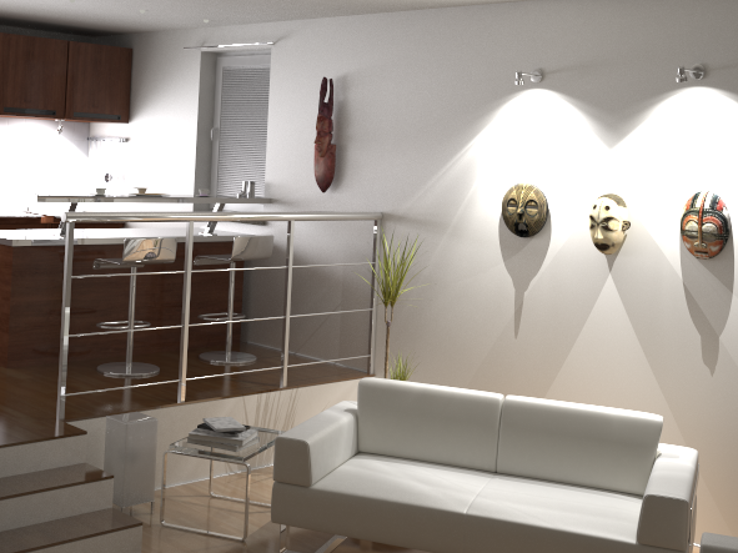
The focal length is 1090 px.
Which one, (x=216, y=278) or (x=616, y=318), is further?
(x=216, y=278)

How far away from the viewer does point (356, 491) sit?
4.96m

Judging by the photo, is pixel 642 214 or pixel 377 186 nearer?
pixel 642 214

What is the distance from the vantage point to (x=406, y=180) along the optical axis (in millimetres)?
6946

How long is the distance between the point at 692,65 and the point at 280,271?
336 cm

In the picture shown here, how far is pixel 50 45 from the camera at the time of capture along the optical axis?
844 cm

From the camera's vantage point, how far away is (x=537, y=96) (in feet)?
20.4

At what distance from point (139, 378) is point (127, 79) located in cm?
334

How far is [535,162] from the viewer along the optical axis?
6267 mm

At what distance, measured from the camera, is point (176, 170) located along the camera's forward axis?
8636 millimetres

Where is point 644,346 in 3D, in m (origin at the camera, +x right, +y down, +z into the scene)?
(1.43, 0.35, 5.86)

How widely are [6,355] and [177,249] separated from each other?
1.39m

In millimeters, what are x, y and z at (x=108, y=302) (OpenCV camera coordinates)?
(-1712, 170, 7167)

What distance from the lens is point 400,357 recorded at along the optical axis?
6.47m

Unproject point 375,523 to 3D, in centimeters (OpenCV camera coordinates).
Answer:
(2, 106, 490)

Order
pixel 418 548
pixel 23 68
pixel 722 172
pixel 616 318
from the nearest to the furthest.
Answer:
pixel 418 548
pixel 722 172
pixel 616 318
pixel 23 68

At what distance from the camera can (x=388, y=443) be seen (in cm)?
550

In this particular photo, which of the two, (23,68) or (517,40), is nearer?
(517,40)

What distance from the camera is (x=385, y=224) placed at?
23.3 ft

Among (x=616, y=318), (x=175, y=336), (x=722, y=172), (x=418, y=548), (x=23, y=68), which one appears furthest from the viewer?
(x=23, y=68)

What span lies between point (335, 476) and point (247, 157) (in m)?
3.67

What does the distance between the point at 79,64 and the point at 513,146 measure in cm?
404

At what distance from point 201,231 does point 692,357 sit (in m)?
3.78
